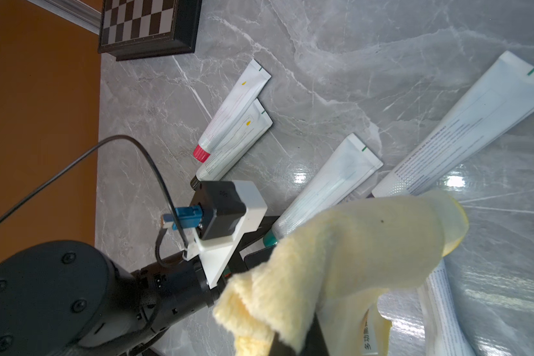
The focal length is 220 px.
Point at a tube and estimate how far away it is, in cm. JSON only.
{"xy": [255, 77], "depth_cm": 31.2}
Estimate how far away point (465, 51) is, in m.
0.196
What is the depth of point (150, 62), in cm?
46.5
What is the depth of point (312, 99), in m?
0.272
